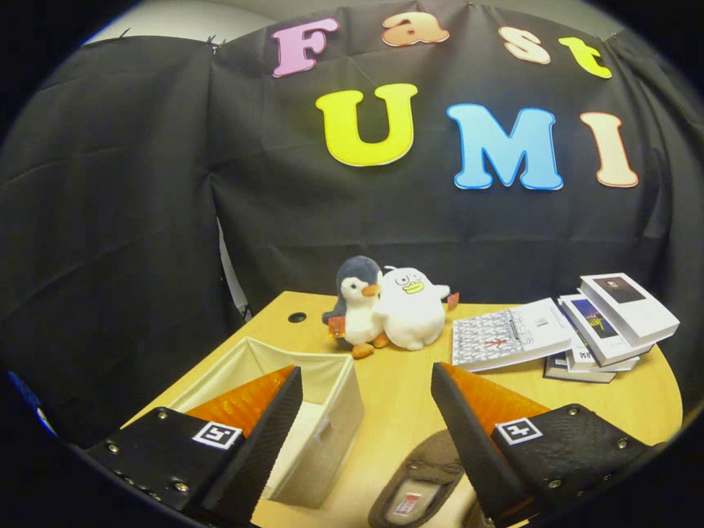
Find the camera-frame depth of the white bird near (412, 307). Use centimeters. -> roughly 54.0 cm
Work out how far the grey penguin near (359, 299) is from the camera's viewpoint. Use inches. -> roughly 21.6 in
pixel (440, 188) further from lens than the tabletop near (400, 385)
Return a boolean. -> true
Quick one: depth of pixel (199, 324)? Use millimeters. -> roughly 931 mm
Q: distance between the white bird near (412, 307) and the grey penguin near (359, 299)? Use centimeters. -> roughly 11.2 cm
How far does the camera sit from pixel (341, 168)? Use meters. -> roughly 0.821 m
